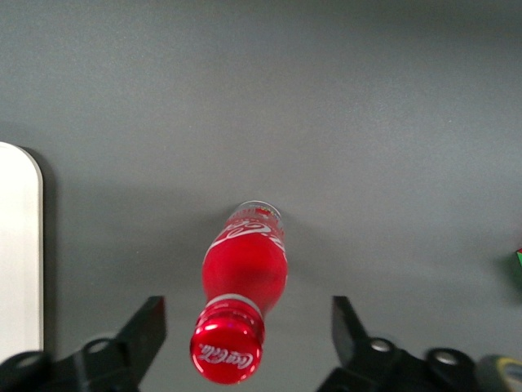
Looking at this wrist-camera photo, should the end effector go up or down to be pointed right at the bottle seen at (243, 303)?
Up.
